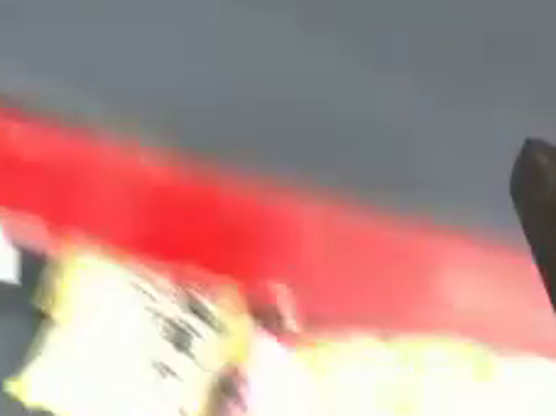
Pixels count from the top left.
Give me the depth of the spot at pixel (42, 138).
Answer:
Roughly 235 mm
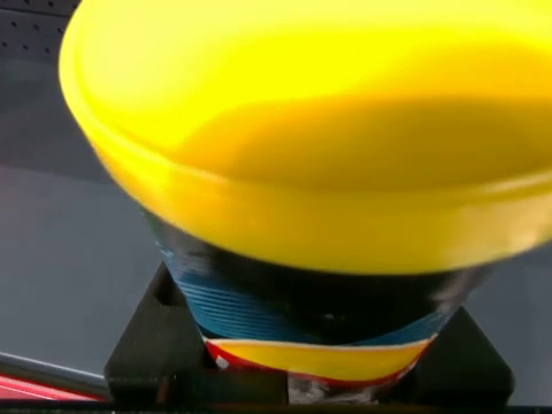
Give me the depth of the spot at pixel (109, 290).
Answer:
Roughly 240 mm
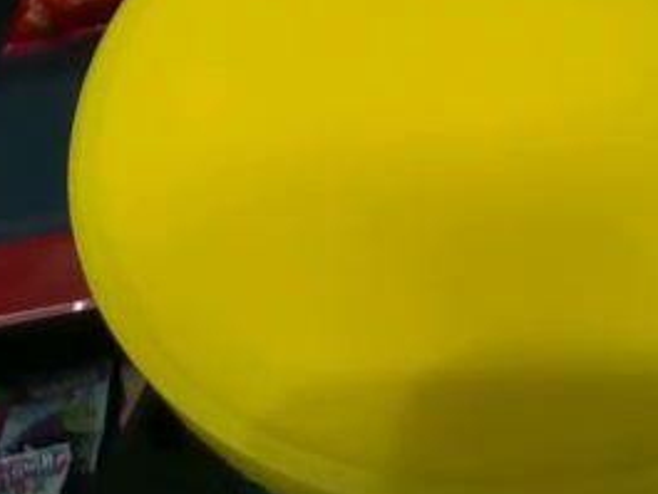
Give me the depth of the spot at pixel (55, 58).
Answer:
Roughly 511 mm
